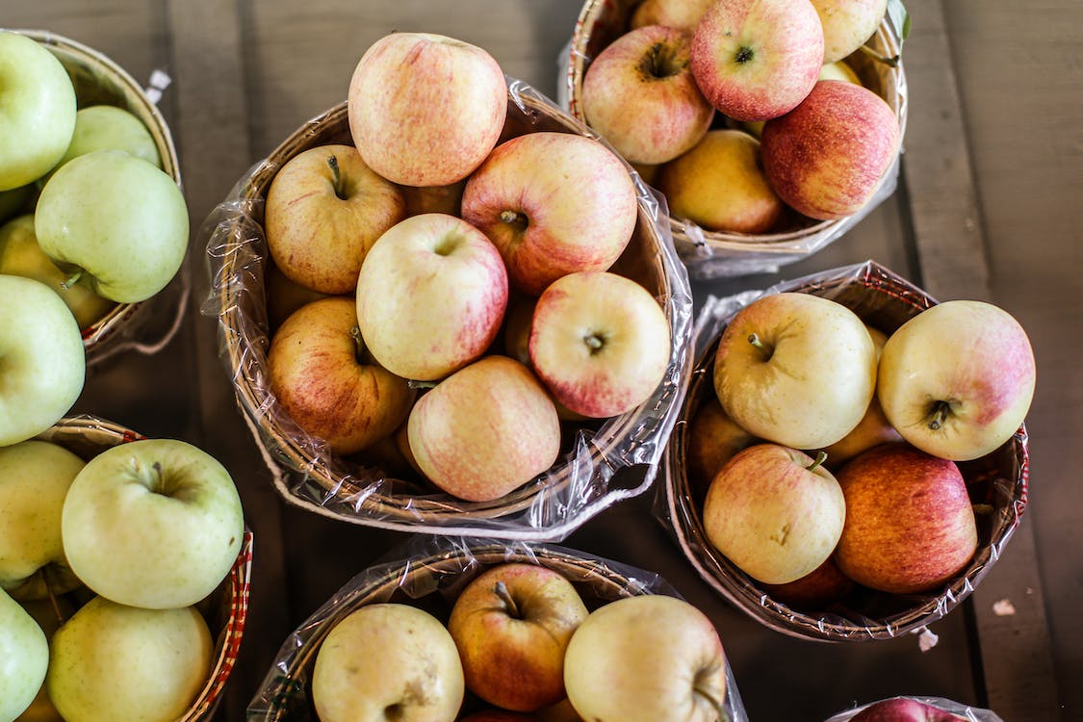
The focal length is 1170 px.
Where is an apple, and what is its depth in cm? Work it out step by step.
Pixel: (152, 523)
Opposite edges: (61, 529), (243, 519)
Apparent span = sqrt((243 - 61)^2 + (529 - 519)^2) = 182 px
Actual span ≈ 7.6 cm
Depth = focal length * actual span / apparent span = 1170 * 7.6 / 182 = 48.9 cm
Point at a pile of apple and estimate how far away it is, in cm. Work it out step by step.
Pixel: (455, 279)
Opposite edges: (380, 39), (517, 484)
Apparent span = sqrt((517 - 380)^2 + (484 - 39)^2) = 466 px
Actual span ≈ 20.2 cm
Depth = focal length * actual span / apparent span = 1170 * 20.2 / 466 = 50.7 cm
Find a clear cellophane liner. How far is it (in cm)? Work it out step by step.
Pixel: (414, 502)
Opposite edges: (206, 307), (665, 433)
Apparent span = sqrt((665 - 206)^2 + (433 - 307)^2) = 476 px
Actual span ≈ 21.7 cm
Depth = focal length * actual span / apparent span = 1170 * 21.7 / 476 = 53.3 cm
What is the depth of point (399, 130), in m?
0.50
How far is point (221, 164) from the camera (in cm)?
64.3
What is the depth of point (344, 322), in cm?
53.3
